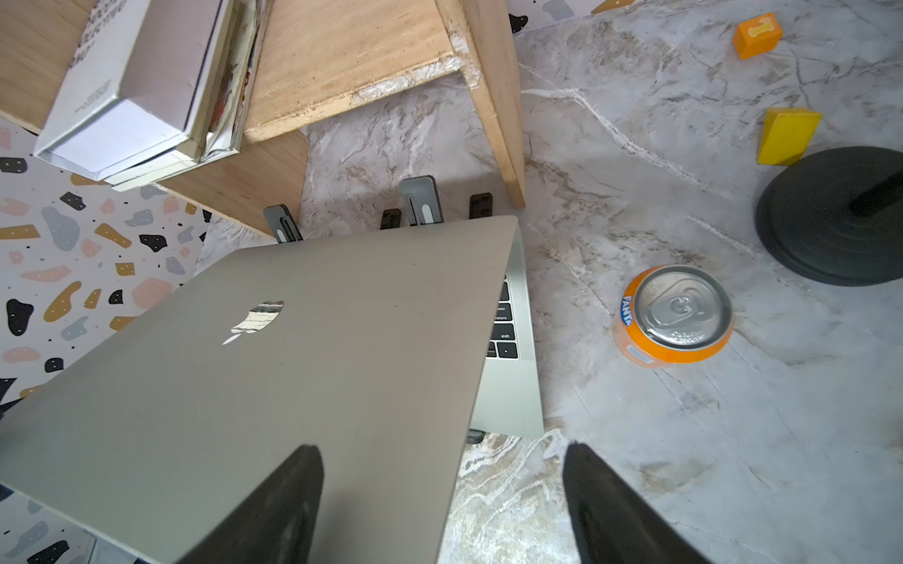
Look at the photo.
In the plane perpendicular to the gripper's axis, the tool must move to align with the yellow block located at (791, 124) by 31.2 cm to the right and 7.8 cm up.
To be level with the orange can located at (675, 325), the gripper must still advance 11.2 cm.
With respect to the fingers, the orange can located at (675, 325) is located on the right.
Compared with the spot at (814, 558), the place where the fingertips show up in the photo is higher.
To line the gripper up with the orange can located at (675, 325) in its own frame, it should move 15.0 cm to the right and 3.0 cm down.
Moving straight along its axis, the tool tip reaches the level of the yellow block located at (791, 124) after 25.5 cm.
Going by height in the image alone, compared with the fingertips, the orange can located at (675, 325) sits higher.
